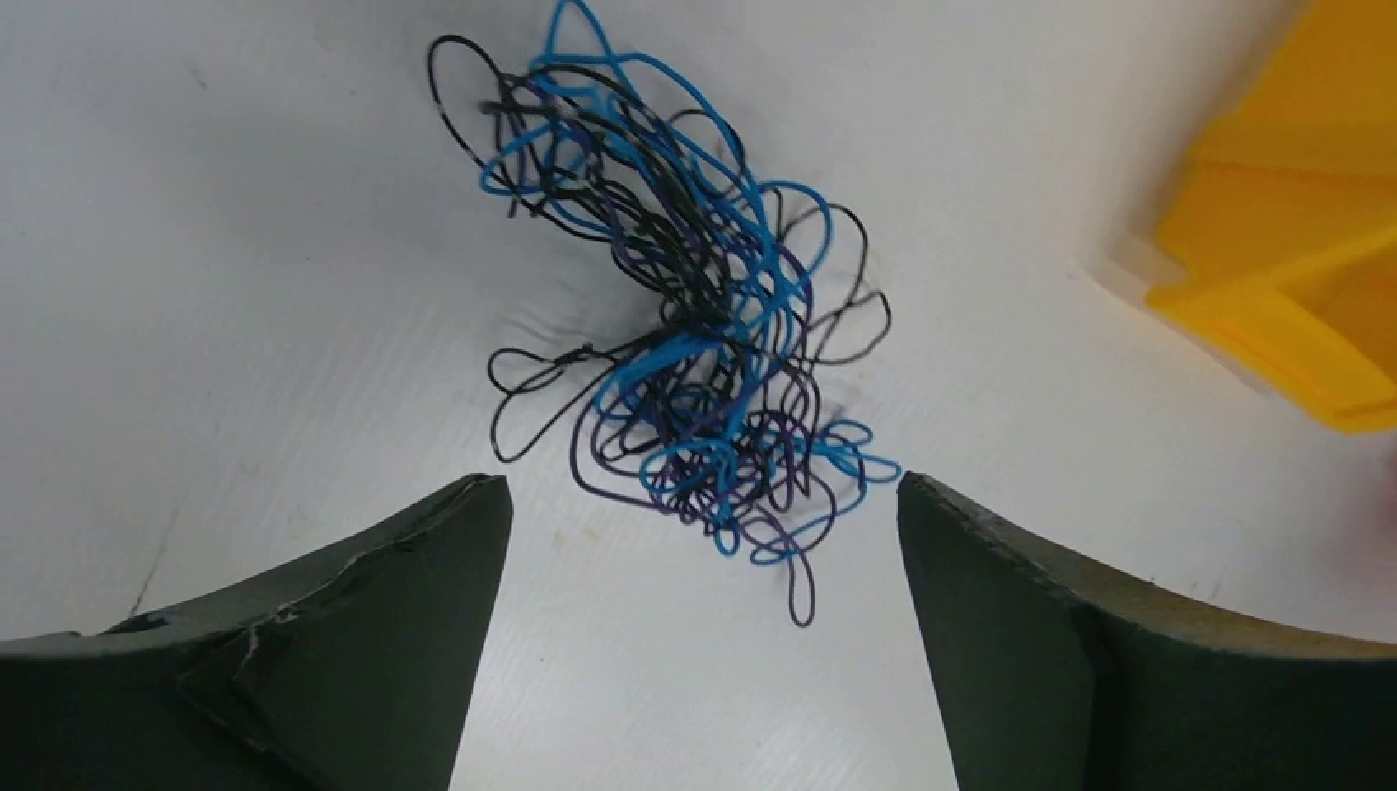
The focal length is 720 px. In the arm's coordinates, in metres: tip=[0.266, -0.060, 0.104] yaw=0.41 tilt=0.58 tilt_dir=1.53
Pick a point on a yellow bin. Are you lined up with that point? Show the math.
Yellow bin: pixel (1277, 226)
Spot straight below the gripper: (641, 387)
Offset right in the image ≈ 0.178 m
Offset up in the image ≈ 0.047 m
Image right, in the arm's axes = (cos(yaw), sin(yaw)) = (cos(0.41), sin(0.41)) = (0.917, 0.399)
Image up, in the arm's axes = (-sin(yaw), cos(yaw)) = (-0.399, 0.917)
Move = offset right × image right + offset up × image up = 0.178 × (0.917, 0.399) + 0.047 × (-0.399, 0.917) = (0.144, 0.114) m
Goal = tip + move = (0.266, -0.060) + (0.144, 0.114) = (0.410, 0.054) m
Length of the move = √(0.144² + 0.114²) = 0.184 m
Lined up (within 0.02 m)? 0.184 ≥ 0.02, so no
